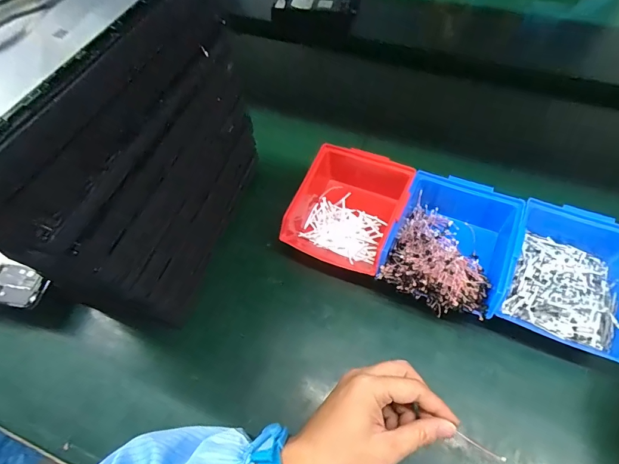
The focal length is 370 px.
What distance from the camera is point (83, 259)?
26.1cm

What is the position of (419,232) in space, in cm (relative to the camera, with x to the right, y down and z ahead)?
(12.9, 0.1, 42.9)

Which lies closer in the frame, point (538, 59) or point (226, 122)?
point (226, 122)

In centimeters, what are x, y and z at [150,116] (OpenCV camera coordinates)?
(-11.1, -8.1, 26.6)

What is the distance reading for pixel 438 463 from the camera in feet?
1.095

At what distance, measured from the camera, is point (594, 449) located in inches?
12.74

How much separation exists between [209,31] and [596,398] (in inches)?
18.85

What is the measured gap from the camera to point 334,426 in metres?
0.291

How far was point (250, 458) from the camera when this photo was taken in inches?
11.41

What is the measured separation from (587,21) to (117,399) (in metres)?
1.269

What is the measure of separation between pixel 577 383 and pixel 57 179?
0.467 meters

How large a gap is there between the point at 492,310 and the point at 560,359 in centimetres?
10.0

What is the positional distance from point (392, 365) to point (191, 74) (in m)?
0.298

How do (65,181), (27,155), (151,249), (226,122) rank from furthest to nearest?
(226,122) → (151,249) → (65,181) → (27,155)

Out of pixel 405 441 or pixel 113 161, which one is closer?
pixel 113 161

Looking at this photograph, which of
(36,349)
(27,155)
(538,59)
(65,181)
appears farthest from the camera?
(538,59)

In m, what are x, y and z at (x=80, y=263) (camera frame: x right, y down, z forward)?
(-0.157, 0.022, 0.260)

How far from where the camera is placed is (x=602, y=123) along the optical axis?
2.488 ft

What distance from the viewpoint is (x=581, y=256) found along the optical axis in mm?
411

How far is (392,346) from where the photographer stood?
0.382 metres

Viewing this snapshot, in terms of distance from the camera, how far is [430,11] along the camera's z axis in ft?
3.295

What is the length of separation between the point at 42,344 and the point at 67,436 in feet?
0.378

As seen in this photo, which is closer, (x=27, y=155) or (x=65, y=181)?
(x=27, y=155)
